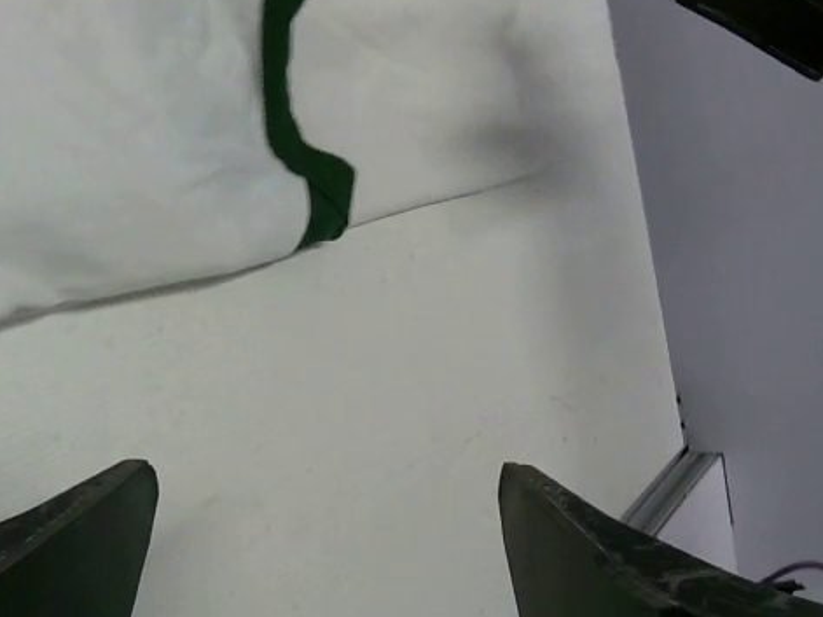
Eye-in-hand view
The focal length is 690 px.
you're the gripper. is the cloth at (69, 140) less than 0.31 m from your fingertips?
Yes

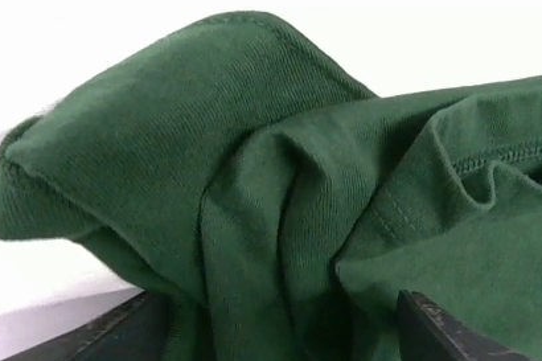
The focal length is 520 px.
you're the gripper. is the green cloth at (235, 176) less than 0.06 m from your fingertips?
Yes

